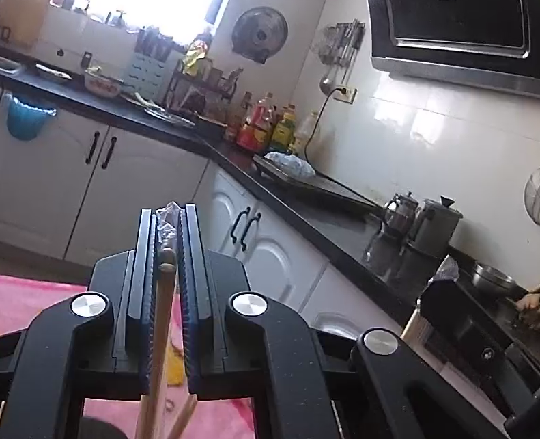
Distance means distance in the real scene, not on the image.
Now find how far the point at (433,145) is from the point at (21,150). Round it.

Around 1.5m, point to point.

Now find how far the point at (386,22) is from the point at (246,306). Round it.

Around 1.7m, point to point.

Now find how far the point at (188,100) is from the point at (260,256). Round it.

Around 1.0m, point to point.

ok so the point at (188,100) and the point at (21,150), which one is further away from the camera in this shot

The point at (188,100), by depth.

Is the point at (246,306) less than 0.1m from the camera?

yes

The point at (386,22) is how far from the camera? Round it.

The point at (386,22) sits about 1.5m away.

